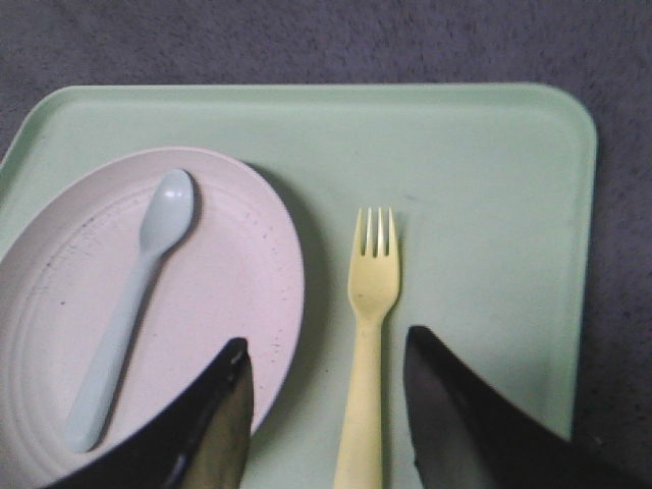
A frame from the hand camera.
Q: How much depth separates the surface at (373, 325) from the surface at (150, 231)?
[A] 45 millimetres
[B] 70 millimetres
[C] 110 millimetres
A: B
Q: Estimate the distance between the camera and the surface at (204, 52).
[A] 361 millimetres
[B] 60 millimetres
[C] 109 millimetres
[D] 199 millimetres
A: A
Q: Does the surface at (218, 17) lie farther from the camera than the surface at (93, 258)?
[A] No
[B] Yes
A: B
